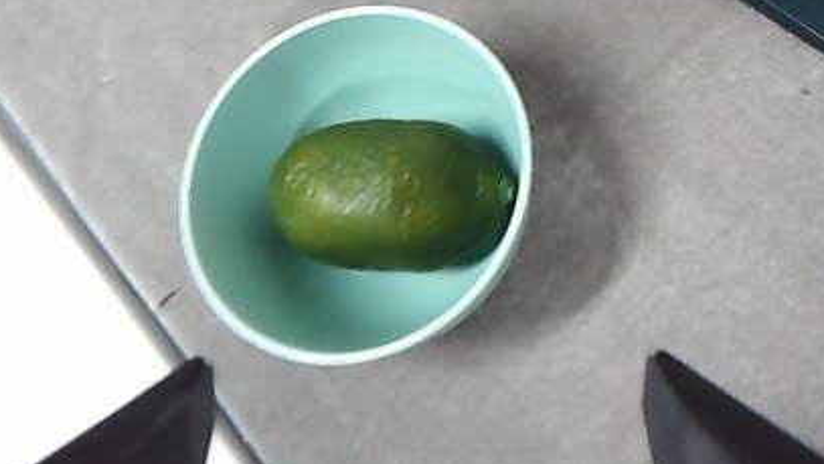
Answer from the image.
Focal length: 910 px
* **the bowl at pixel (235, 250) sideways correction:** 6.4 cm left
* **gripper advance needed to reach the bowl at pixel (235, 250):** 16.7 cm
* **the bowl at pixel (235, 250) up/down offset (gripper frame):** 6.3 cm down
